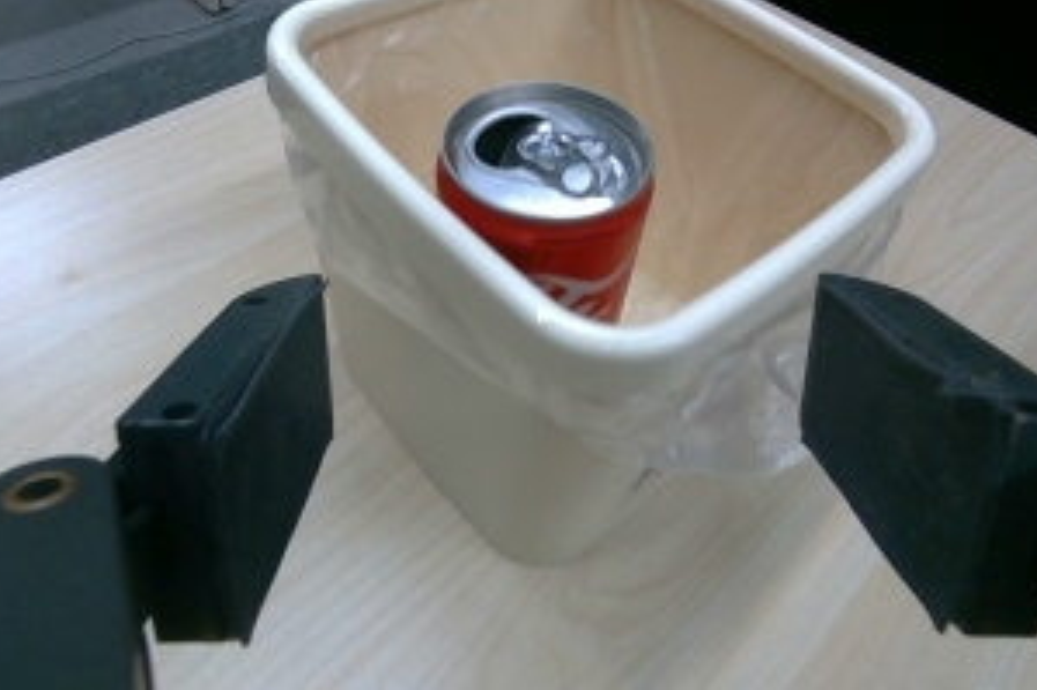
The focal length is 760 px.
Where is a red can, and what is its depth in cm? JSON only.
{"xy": [546, 206], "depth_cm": 17.9}
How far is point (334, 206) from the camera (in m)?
0.21
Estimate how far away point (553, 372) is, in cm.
16.6
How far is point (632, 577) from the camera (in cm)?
27.4
